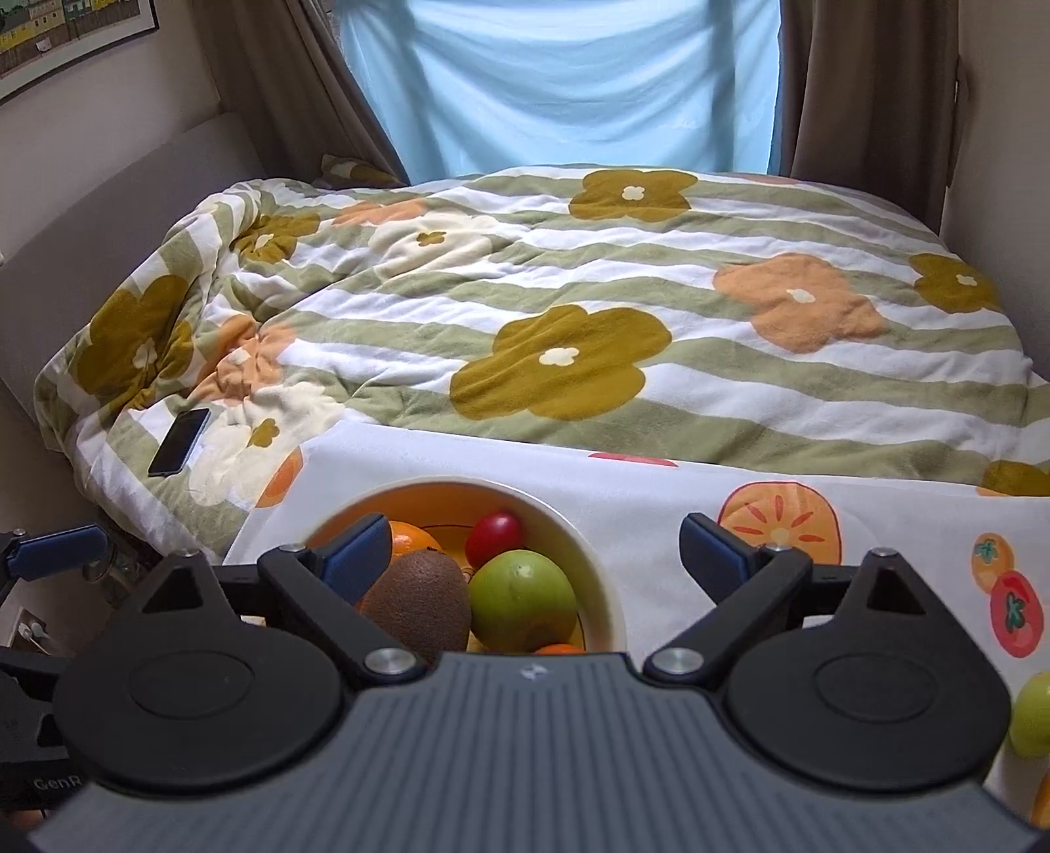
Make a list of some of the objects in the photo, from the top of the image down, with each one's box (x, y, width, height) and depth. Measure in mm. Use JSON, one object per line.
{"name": "light blue curtain", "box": [337, 0, 443, 182], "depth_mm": 1248}
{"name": "brown curtain", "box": [192, 0, 215, 181], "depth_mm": 1125}
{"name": "striped floral duvet", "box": [36, 167, 1014, 389], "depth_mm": 656}
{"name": "black smartphone", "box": [148, 409, 62, 68], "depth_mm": 636}
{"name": "round fruit bowl", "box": [306, 478, 320, 174], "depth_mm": 278}
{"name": "orange fruit", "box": [718, 482, 124, 83], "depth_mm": 265}
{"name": "red tomato", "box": [465, 511, 59, 59], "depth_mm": 257}
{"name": "orange fruit", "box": [389, 520, 53, 41], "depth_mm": 235}
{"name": "green apple", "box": [468, 550, 109, 104], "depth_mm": 204}

